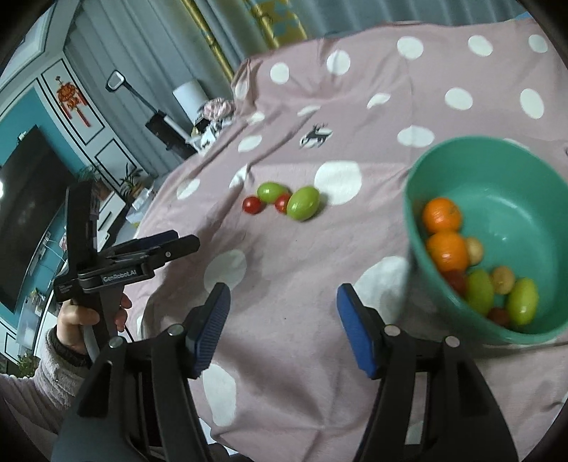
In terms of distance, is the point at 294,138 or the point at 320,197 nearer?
the point at 320,197

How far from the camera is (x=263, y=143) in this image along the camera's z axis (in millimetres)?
482

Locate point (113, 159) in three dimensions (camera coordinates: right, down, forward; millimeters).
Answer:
(-1905, -805, 1743)

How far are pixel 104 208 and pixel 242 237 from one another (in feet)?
6.95

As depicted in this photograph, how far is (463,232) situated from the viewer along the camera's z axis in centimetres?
17.1

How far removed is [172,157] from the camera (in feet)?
5.83

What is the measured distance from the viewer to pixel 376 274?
177 millimetres

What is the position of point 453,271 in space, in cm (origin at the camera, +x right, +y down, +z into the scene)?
(12.9, 3.0, 13.0)

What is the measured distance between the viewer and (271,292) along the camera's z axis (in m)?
0.23

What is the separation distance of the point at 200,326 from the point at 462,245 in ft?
0.63

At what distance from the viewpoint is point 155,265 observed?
0.16 m

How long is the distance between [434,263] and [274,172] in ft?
0.89

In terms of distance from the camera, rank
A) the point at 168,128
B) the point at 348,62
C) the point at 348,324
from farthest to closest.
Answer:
the point at 168,128 → the point at 348,62 → the point at 348,324

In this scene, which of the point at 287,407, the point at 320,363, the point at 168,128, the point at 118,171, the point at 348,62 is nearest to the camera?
the point at 287,407

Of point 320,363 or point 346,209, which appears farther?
point 346,209

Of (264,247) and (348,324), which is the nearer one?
(348,324)

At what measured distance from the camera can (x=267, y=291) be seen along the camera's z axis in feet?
0.77

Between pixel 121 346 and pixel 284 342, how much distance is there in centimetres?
15.4

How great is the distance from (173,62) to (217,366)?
5.186 feet

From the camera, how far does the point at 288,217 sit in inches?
11.69

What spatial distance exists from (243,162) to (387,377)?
47.1 cm

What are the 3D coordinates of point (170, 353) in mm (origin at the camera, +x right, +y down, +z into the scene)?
(-40, 43, 60)

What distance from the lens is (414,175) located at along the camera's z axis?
15.8 cm
